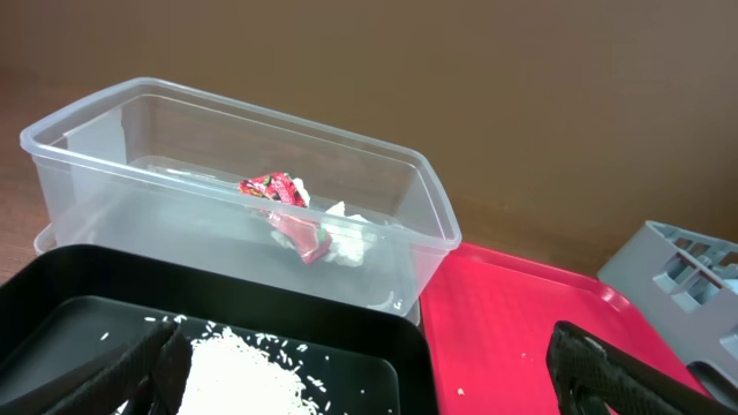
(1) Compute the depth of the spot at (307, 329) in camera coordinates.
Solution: 288 mm
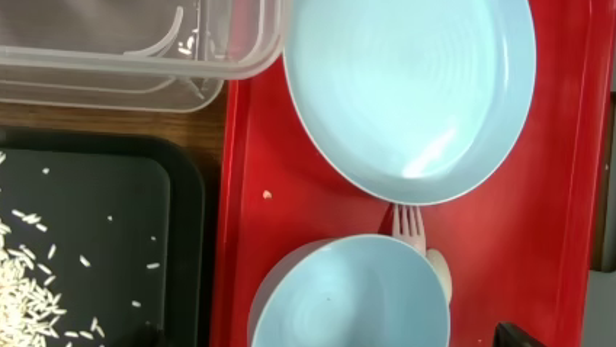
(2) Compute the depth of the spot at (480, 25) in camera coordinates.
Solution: 314 mm
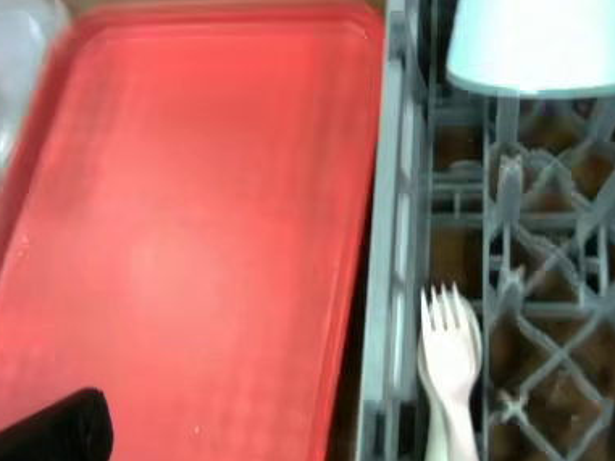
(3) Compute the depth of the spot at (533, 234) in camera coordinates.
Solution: 296 mm
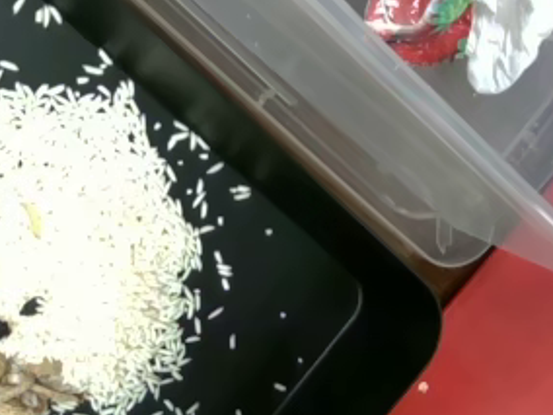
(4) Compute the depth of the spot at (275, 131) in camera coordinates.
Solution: 245 mm
